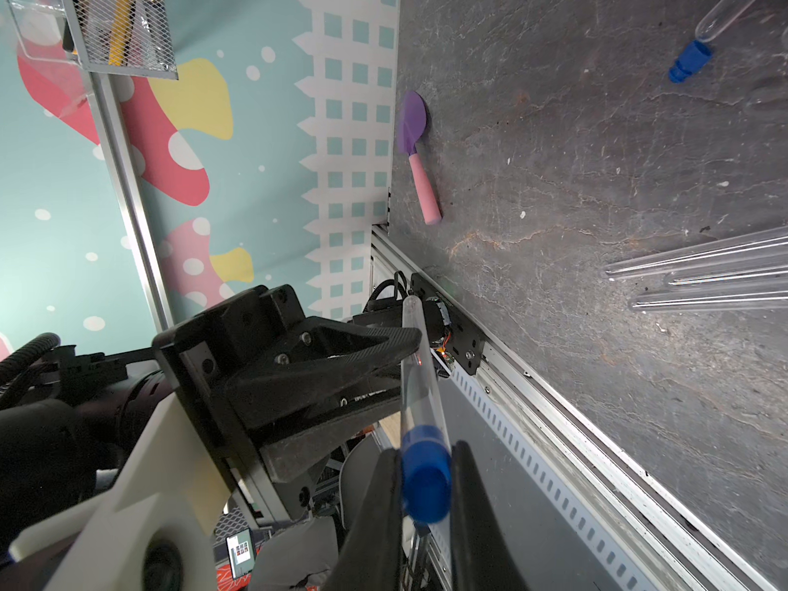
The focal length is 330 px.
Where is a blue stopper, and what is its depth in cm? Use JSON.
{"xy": [697, 54], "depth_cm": 21.0}
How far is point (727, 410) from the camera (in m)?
0.232
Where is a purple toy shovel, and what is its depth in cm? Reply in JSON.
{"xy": [411, 128], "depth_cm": 51.2}
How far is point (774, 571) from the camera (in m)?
0.224
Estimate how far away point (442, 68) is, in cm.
45.7
